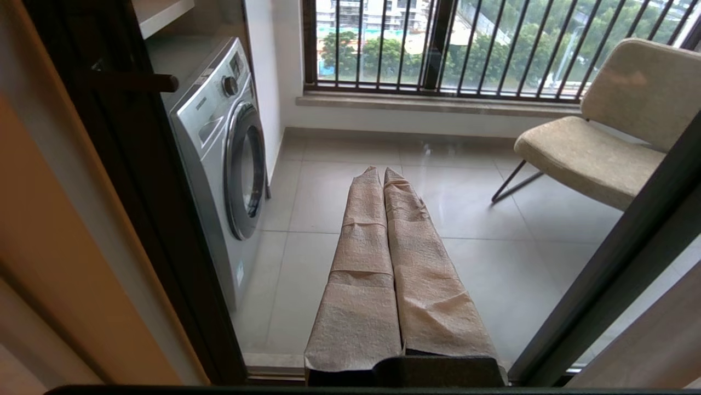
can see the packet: no
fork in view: no
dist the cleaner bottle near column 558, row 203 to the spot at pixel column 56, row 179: not found
